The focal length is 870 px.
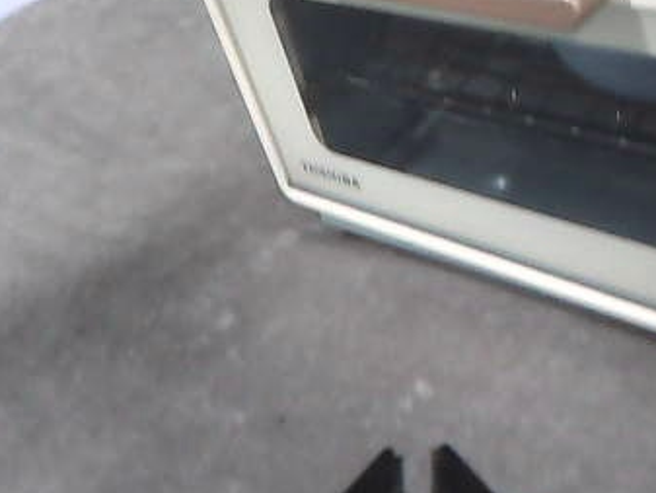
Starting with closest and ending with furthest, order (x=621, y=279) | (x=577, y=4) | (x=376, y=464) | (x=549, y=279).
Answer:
(x=376, y=464)
(x=577, y=4)
(x=621, y=279)
(x=549, y=279)

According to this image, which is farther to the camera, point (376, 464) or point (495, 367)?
point (495, 367)

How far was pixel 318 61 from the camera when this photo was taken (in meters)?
0.41

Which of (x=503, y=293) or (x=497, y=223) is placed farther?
(x=503, y=293)

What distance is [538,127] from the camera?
0.34 m

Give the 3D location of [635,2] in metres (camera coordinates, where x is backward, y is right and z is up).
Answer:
(-0.270, 0.096, 0.076)

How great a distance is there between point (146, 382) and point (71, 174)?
8.76 inches

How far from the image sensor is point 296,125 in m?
0.45

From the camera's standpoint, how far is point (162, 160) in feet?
2.00

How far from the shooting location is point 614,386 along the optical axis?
0.38m

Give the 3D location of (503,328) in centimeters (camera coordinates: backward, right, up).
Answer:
(-41.9, 8.5, -4.0)

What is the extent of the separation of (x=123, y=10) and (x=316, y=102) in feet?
1.44

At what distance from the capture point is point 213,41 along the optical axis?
71.7cm

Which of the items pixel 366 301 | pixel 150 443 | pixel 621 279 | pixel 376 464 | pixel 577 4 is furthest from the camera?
pixel 366 301

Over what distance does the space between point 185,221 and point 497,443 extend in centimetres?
25.9

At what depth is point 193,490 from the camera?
0.40m

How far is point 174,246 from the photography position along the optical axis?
53.5 cm

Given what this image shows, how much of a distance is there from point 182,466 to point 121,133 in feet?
1.02

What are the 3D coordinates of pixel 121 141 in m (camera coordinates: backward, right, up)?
(-0.642, -0.145, 0.074)

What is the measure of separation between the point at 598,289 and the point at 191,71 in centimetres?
41.3

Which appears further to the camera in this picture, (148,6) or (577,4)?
(148,6)

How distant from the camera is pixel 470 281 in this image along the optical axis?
0.45 m
